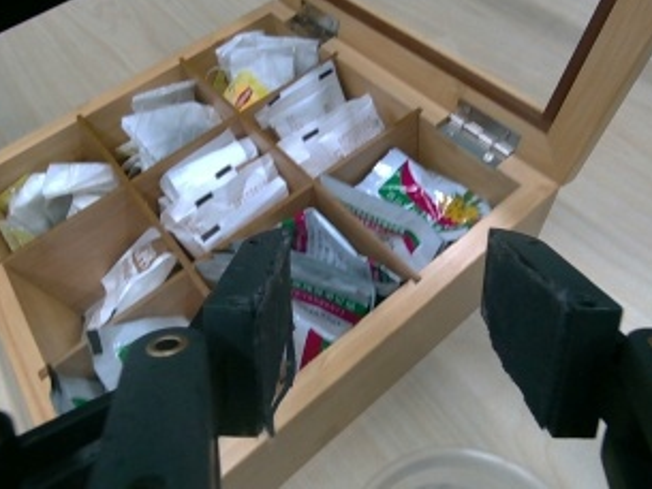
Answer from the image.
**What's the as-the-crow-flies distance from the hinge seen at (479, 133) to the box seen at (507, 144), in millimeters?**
Approx. 15 mm.

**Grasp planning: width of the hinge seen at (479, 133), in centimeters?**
Approx. 1.8 cm.

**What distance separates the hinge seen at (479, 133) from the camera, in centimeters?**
Approx. 23.0 cm.

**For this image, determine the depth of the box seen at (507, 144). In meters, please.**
Approx. 0.223 m.

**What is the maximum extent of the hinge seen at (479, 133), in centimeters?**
Approx. 3.6 cm.

